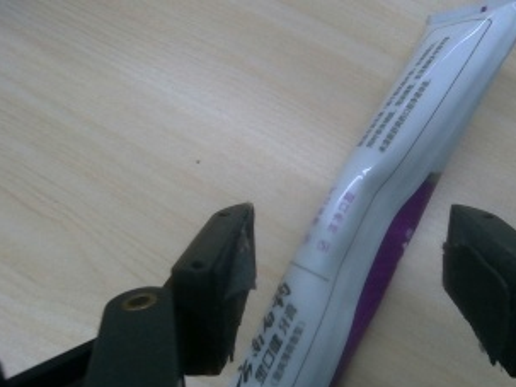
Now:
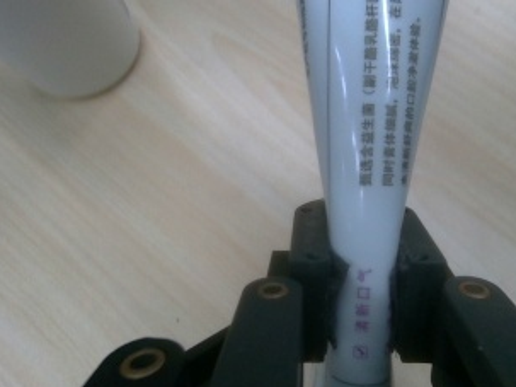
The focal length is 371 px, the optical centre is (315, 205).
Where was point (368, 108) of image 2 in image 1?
moved
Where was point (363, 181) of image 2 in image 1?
moved
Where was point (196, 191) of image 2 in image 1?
[186, 29]
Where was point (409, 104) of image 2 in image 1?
moved
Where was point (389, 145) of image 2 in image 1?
moved
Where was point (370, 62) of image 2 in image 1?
moved
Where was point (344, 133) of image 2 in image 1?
moved
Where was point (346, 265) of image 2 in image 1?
moved
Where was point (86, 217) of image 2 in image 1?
[52, 79]
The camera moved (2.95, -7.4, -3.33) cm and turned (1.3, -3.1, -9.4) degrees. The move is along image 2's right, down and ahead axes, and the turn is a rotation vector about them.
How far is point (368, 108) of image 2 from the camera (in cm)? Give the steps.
Same point in image 1: it moved, so can't triangulate
Depth ≈ 6.7 cm
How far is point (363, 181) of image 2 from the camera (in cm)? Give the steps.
Same point in image 1: it moved, so can't triangulate
Depth ≈ 7.2 cm
